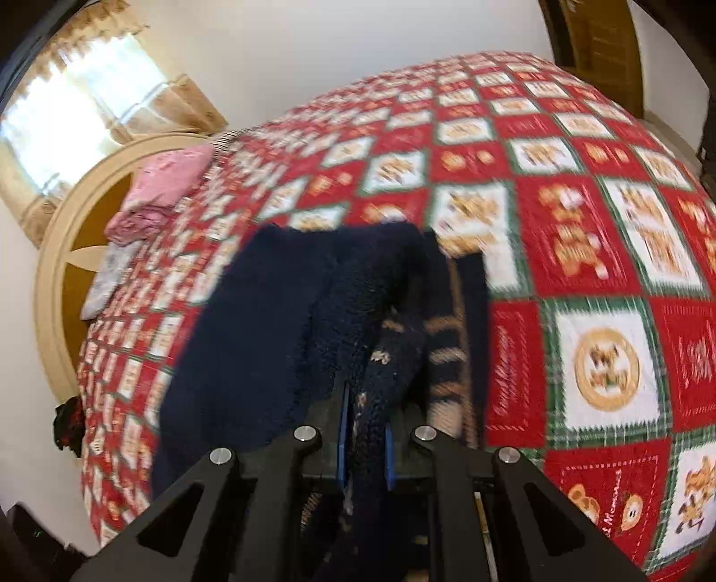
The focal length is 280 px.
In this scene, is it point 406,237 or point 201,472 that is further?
point 406,237

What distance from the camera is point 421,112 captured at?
1.322 ft

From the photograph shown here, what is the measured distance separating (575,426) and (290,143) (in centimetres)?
77.5

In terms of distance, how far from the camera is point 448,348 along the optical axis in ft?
0.466

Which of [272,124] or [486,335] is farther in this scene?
[272,124]

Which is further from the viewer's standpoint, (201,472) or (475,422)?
(475,422)

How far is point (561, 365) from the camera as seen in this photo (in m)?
0.138

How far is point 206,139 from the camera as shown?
1383 mm

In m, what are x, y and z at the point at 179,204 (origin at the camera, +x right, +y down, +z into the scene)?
(-0.738, -0.429, 0.893)

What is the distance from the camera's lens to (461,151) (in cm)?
29.3

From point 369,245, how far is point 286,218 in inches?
9.62

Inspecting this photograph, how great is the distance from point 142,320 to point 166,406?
0.400 metres

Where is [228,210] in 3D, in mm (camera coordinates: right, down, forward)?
(-283, -213, 521)

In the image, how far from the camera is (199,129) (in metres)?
1.388

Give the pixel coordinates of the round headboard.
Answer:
[62,250]

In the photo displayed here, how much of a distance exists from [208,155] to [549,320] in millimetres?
1568

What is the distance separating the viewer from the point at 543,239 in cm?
18.7

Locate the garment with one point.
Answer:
(268, 331)

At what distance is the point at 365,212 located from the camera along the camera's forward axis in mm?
297

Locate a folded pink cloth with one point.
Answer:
[156,192]
